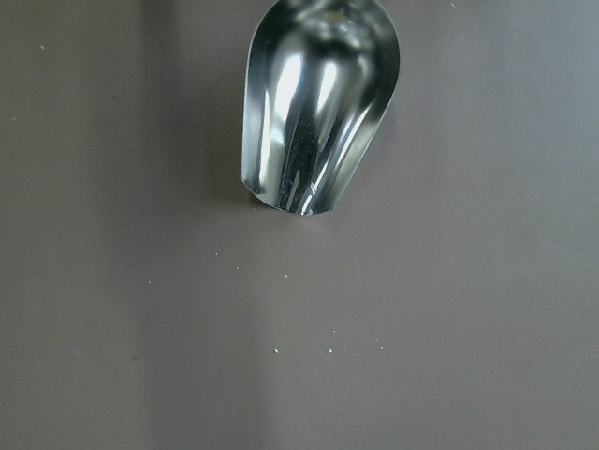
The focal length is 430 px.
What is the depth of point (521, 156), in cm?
31.1
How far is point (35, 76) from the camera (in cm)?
31.9
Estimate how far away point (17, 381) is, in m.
0.328
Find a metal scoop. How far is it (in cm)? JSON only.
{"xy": [323, 65], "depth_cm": 29.2}
